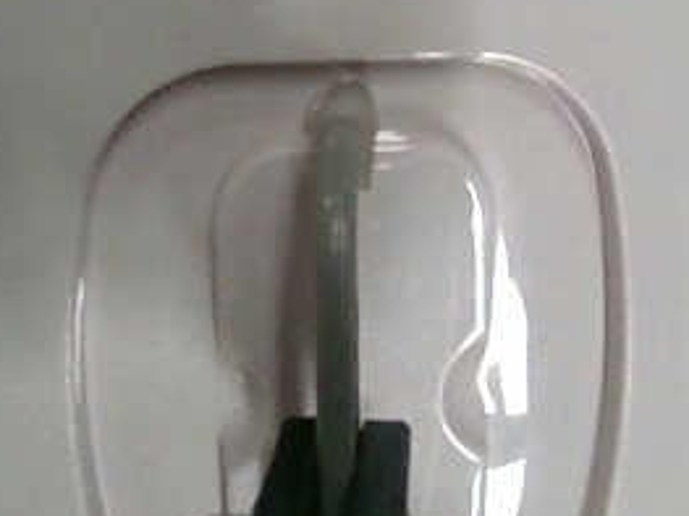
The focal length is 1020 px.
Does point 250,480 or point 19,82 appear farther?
point 250,480

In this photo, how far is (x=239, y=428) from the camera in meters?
0.214

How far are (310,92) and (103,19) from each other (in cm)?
4.1

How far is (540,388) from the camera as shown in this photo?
8.75 inches

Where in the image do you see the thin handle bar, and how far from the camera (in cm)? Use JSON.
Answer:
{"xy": [339, 263], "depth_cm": 17.3}

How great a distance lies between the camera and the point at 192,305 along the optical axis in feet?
0.682

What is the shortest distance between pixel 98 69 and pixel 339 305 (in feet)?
0.222

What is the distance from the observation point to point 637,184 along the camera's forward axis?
213 millimetres

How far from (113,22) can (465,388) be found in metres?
0.103

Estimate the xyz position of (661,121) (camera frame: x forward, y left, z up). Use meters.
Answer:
(0.209, -0.067, 0.029)

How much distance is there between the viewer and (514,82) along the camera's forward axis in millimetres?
204

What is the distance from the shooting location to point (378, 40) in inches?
7.77

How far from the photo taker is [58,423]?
21.4 centimetres

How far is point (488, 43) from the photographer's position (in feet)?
0.657

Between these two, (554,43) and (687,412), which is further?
(687,412)

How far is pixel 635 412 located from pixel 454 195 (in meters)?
0.067

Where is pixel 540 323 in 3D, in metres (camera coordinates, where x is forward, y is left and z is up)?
(0.218, -0.042, -0.014)
